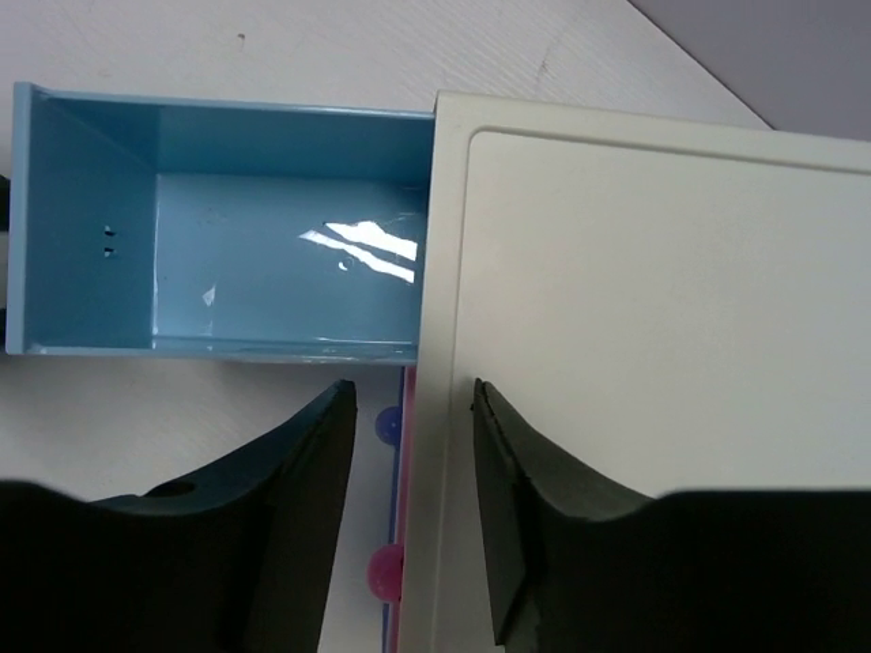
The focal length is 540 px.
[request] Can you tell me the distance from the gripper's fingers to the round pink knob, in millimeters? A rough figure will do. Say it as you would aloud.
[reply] seventy-four millimetres
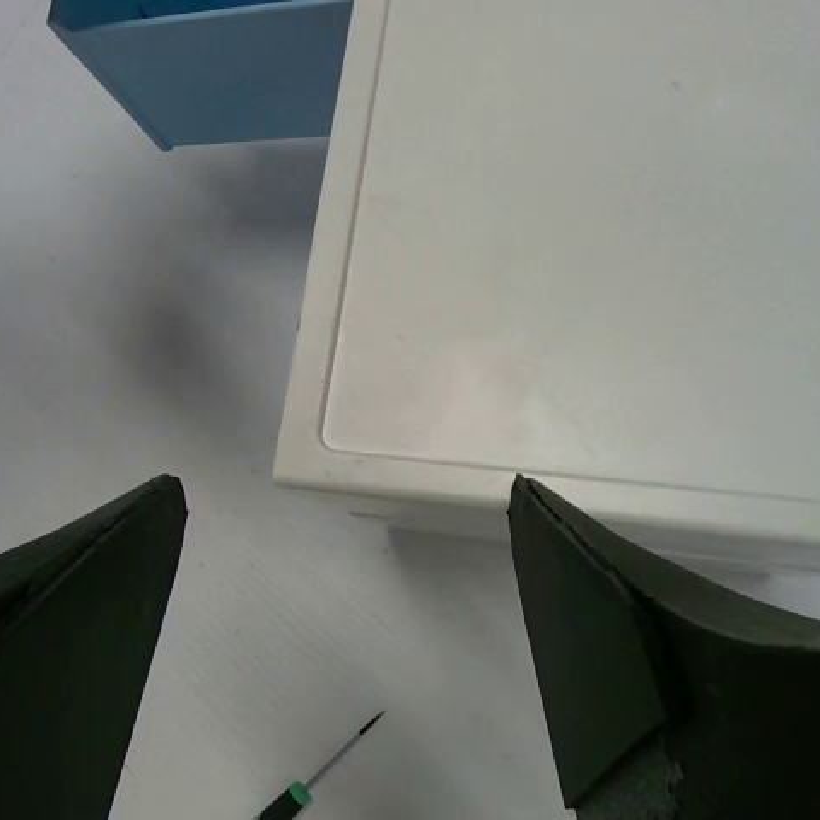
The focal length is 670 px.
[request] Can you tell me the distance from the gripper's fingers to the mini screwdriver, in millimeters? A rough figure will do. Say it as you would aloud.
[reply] two hundred nine millimetres
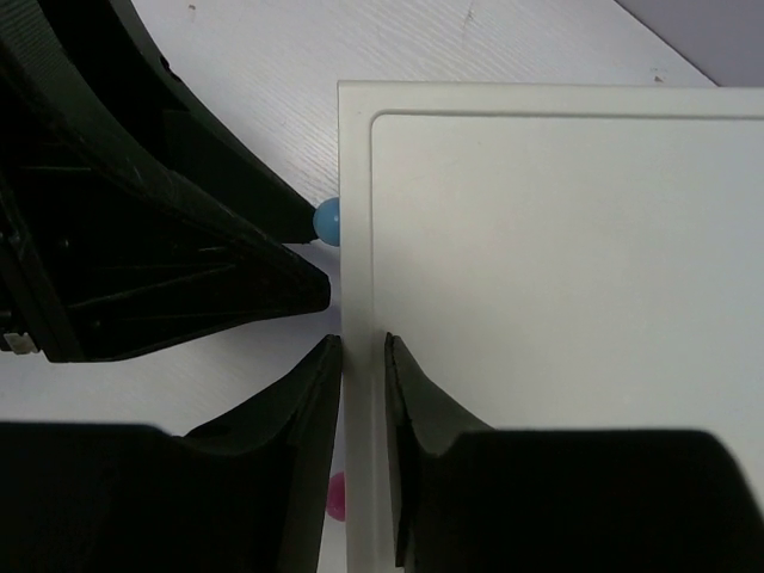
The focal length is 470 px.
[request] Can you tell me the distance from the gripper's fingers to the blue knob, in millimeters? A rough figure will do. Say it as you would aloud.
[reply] fifty-eight millimetres
